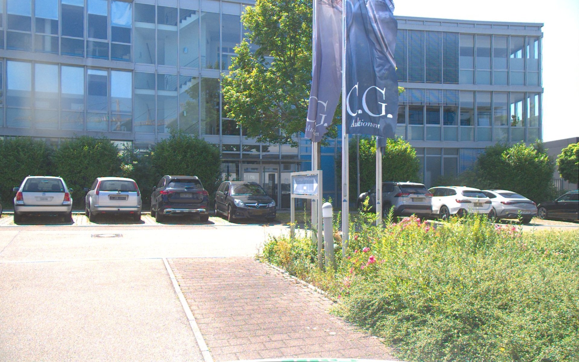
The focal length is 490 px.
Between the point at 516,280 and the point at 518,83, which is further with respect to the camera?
the point at 518,83

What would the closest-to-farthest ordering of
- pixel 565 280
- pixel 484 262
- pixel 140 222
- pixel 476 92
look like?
pixel 565 280 → pixel 484 262 → pixel 140 222 → pixel 476 92

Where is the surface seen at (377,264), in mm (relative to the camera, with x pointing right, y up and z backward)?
(1033, -1027, -6071)

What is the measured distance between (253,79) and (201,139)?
716 cm

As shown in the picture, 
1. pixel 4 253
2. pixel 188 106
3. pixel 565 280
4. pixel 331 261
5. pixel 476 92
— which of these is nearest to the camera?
pixel 565 280

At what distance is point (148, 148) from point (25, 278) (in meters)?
20.0

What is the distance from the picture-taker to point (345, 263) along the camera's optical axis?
7161 millimetres

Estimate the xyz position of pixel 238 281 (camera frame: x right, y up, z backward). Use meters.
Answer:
(-0.87, -1.53, -7.56)

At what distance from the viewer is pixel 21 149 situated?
2123 cm

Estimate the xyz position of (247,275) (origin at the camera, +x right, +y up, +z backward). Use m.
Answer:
(-0.78, -1.53, -8.03)

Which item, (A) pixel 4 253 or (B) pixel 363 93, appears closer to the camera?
(B) pixel 363 93

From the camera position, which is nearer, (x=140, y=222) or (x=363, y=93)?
(x=363, y=93)

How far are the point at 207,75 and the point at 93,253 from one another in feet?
62.5

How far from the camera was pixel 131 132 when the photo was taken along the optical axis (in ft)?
86.6

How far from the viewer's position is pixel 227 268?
860 centimetres

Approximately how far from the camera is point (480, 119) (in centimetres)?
3216

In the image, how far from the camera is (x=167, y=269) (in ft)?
27.7

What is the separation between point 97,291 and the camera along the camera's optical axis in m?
6.62

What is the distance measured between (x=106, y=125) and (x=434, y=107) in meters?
23.2

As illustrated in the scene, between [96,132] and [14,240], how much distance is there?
48.1ft

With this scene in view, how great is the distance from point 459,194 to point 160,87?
825 inches

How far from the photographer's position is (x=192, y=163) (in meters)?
23.2

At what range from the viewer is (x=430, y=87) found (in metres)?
31.6
